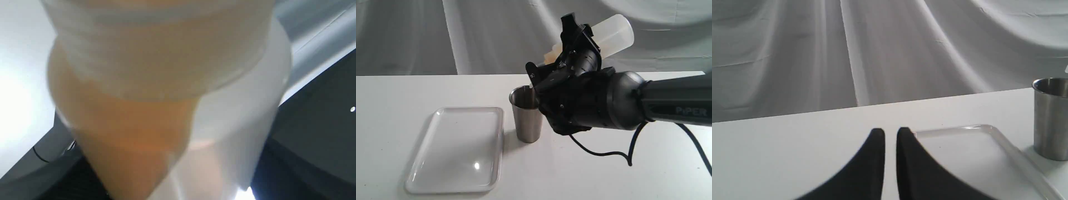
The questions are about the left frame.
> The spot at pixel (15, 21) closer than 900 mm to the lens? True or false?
True.
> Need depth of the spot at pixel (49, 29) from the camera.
428 mm.
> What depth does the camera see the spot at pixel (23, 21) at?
361 mm.
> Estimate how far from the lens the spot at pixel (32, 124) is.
543 mm.
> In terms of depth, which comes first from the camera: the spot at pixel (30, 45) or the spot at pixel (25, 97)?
The spot at pixel (30, 45).
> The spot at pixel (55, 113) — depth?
614 mm.
